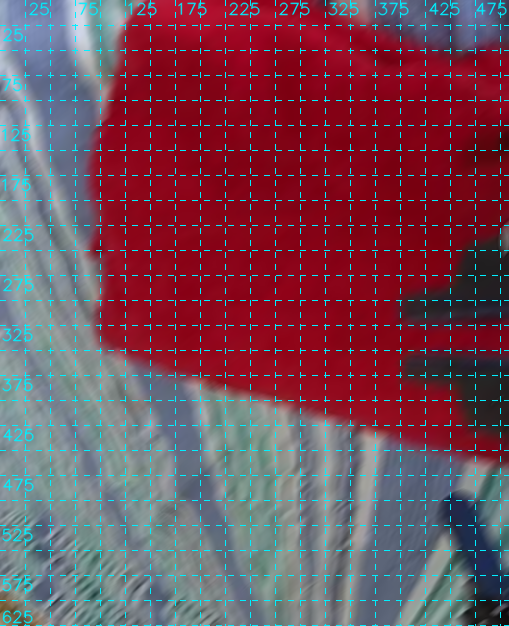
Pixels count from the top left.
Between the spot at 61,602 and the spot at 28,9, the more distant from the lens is the spot at 61,602.
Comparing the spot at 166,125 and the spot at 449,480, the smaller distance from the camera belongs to the spot at 166,125.
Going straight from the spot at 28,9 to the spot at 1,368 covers 19 inches.
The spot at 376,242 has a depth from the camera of 7 inches.
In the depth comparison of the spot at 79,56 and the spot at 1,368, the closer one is the spot at 79,56.
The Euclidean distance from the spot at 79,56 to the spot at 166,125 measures 3 inches.
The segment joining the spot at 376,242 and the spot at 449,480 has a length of 6 inches.
